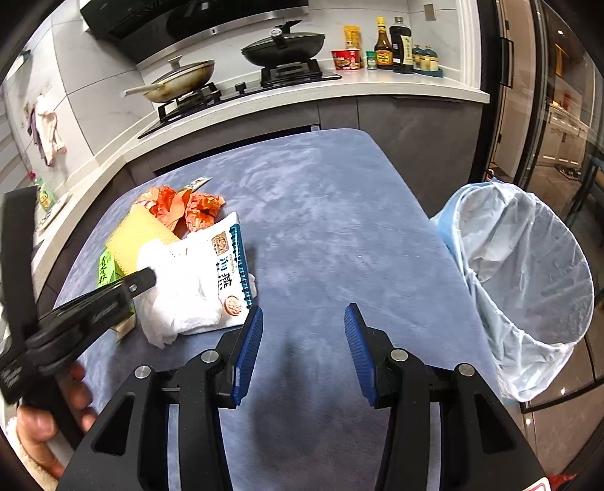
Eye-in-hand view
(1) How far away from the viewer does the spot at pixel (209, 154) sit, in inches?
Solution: 26.0 in
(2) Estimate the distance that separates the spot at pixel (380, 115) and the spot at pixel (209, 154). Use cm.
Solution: 55.2 cm
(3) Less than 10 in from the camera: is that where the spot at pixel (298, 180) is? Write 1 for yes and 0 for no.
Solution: 0
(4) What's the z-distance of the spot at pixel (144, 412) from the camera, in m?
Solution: 0.045 m
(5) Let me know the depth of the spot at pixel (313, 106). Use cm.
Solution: 57.8 cm
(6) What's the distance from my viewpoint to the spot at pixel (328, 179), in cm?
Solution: 30.3 cm
